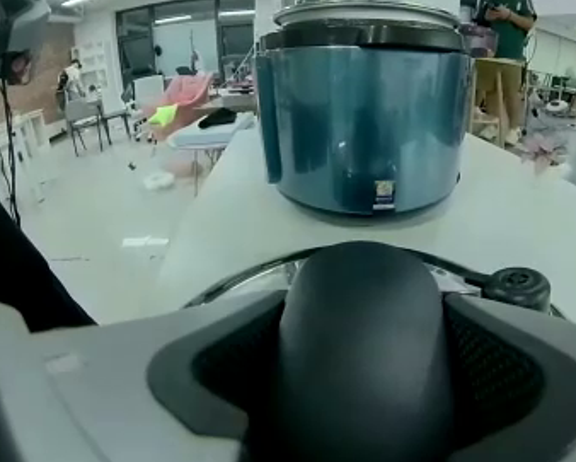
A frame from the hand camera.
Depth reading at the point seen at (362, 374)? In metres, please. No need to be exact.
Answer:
0.08
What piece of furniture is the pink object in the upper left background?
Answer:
A chair
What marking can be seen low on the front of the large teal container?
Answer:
There is a small rectangular label or sticker on it.
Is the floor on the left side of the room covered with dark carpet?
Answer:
No, the floor there is pale and shiny.
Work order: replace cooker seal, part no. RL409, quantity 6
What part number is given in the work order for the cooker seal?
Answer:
The part number is RL409.
